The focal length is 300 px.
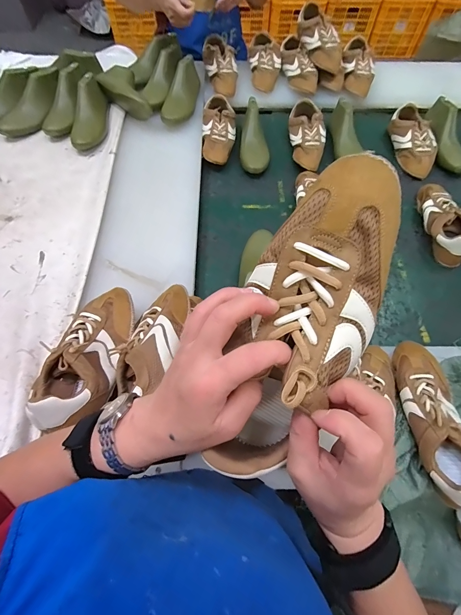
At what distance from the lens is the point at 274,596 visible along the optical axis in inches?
7.15

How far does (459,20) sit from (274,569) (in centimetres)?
228.9

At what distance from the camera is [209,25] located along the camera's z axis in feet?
3.689

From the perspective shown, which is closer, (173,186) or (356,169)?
(356,169)

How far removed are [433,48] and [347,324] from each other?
179.4cm

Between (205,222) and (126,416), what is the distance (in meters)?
0.653

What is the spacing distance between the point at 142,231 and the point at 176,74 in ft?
1.892

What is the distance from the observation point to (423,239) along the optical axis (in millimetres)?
788

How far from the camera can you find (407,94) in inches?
39.92

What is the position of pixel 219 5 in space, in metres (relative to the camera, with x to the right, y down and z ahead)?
(-0.036, -0.940, 0.949)

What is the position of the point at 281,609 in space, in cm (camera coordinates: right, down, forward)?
(2.9, 17.4, 17.5)

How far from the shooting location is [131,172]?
802 millimetres

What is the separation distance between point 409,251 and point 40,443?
0.844 m

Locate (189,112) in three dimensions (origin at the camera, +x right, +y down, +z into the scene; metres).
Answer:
(-0.125, -0.594, 0.930)

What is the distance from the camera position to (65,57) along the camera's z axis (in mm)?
921

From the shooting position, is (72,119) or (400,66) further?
(400,66)

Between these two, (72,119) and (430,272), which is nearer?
(430,272)

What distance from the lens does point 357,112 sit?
3.398 feet

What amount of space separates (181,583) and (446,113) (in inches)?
48.93

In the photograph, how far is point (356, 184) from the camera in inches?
8.22

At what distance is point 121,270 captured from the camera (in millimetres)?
684

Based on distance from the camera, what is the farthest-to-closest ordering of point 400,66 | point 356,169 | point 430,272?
1. point 400,66
2. point 430,272
3. point 356,169

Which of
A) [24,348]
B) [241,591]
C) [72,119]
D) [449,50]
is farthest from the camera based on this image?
[449,50]
